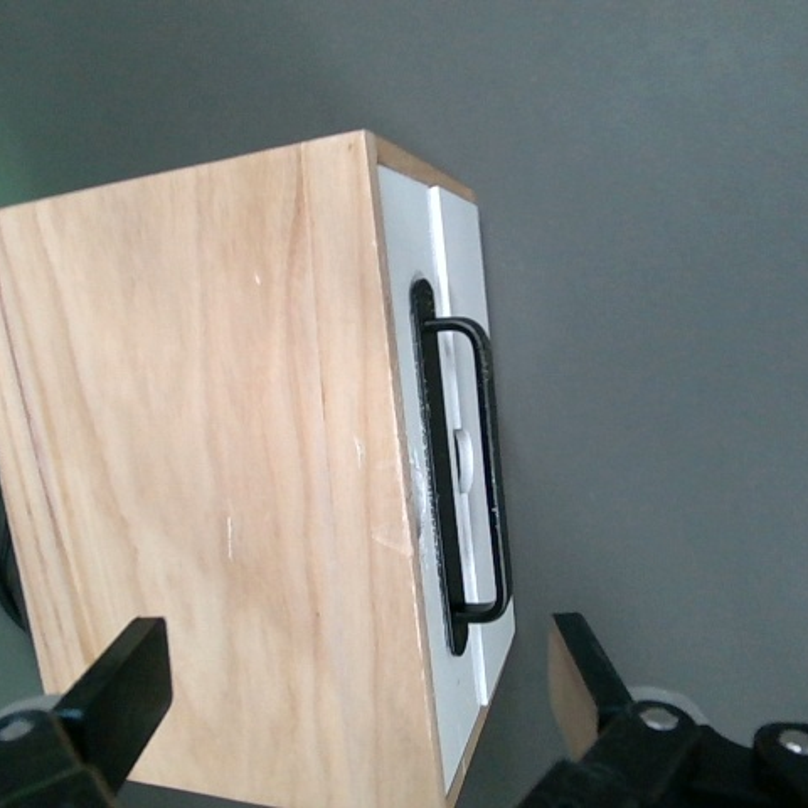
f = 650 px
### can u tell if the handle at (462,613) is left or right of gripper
right

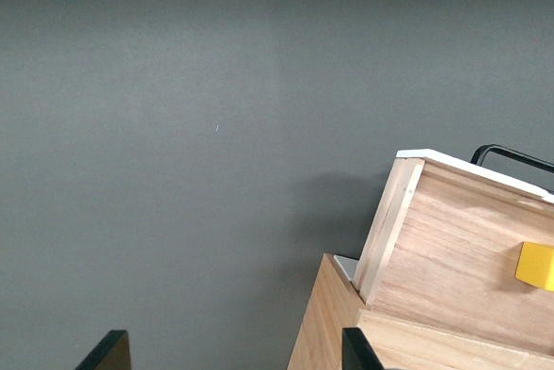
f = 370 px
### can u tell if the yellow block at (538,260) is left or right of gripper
right

